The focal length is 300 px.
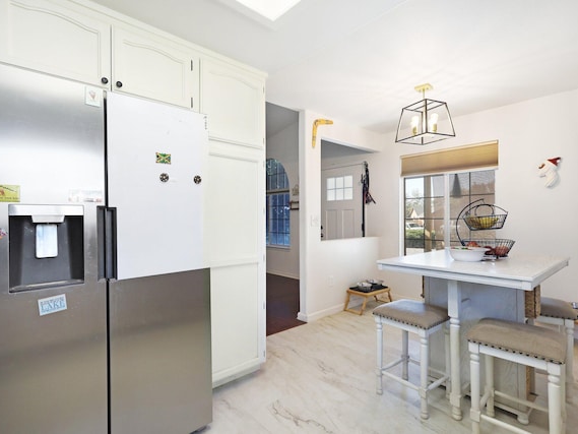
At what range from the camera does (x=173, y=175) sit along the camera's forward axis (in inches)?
65.4

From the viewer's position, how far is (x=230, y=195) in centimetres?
225

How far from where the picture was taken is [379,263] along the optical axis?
6.59 feet

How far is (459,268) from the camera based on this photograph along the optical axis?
1701 millimetres

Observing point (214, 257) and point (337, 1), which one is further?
point (214, 257)

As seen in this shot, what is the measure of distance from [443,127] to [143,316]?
4.09 m

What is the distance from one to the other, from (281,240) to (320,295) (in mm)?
2725

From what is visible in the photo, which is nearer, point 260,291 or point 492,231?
point 260,291

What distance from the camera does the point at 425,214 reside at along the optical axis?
4.26 m

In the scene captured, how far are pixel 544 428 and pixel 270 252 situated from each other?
203 inches

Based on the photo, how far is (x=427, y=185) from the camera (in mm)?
4231

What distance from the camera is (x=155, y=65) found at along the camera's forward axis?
188cm

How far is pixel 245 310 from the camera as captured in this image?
2.32 meters

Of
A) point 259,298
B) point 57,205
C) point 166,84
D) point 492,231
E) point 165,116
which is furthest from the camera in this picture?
point 492,231

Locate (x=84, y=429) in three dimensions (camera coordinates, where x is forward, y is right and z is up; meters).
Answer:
(1.36, -0.94, -0.97)

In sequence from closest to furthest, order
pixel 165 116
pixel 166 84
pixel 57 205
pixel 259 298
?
pixel 57 205, pixel 165 116, pixel 166 84, pixel 259 298

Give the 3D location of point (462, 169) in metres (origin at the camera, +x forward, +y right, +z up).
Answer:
(3.83, 2.20, 0.60)

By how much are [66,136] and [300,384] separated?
2.15 metres

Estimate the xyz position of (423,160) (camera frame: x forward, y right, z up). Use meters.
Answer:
(4.18, 1.85, 0.79)

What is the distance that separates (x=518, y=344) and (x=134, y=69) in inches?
102

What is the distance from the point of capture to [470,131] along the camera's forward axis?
3765 millimetres

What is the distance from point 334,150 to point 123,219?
4.31 meters

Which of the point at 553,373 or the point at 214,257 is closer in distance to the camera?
the point at 553,373
